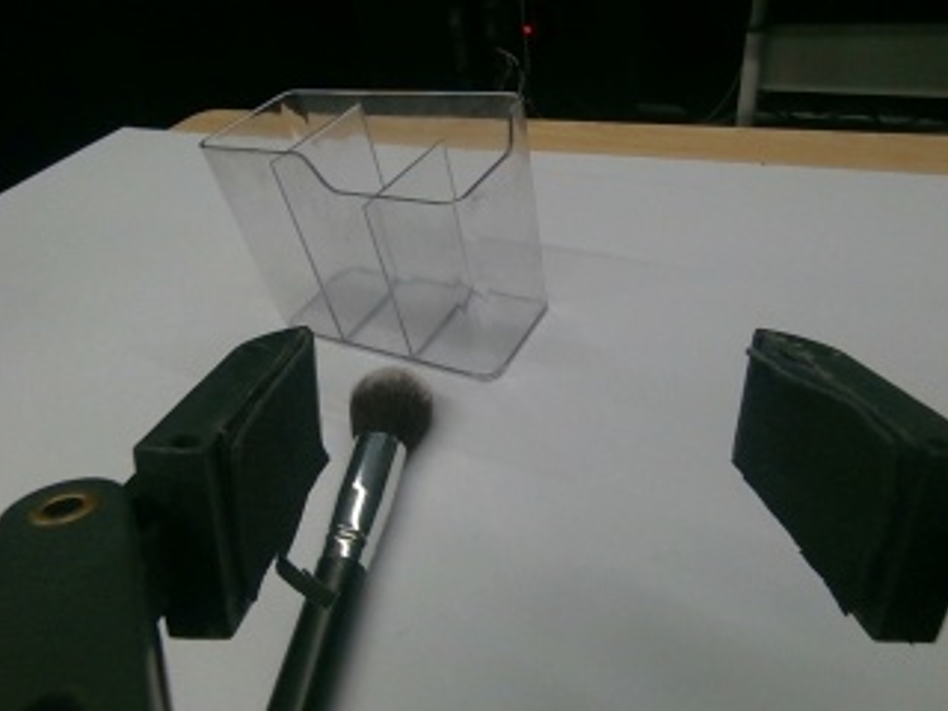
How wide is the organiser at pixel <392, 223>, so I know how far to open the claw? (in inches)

5.2

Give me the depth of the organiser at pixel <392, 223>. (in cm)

23.9

